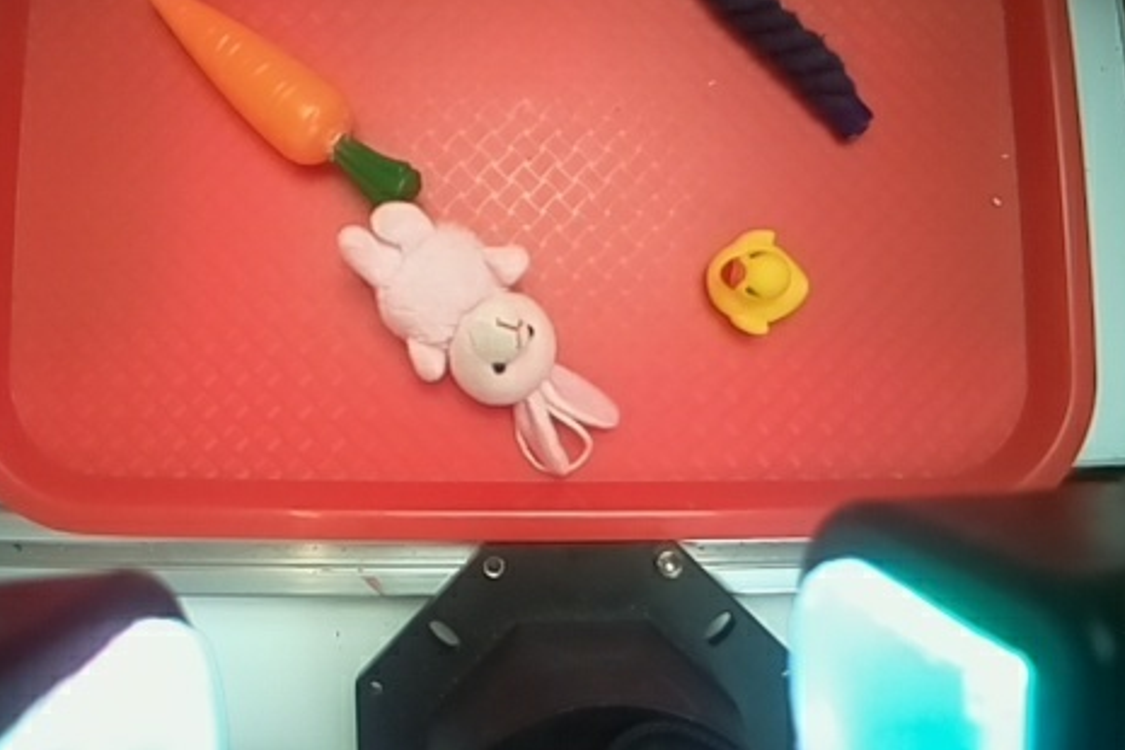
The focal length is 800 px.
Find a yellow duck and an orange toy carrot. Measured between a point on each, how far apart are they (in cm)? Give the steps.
Yellow duck: pixel (758, 279), depth ≈ 26.3 cm
Orange toy carrot: pixel (262, 90), depth ≈ 26.7 cm
Difference in the image plane ≈ 17.8 cm
Depth difference = 26.7 - 26.3 = 0.4 cm
Total distance = sqrt(difference in the image plane^2 + depth difference^2) = sqrt(17.8^2 + 0.4^2) = 17.8 cm
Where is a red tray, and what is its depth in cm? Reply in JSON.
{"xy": [146, 397], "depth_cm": 28.2}
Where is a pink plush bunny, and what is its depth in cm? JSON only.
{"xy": [472, 327], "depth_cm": 25.5}
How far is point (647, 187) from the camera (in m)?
0.290
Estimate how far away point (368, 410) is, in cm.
28.3
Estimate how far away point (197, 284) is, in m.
0.284
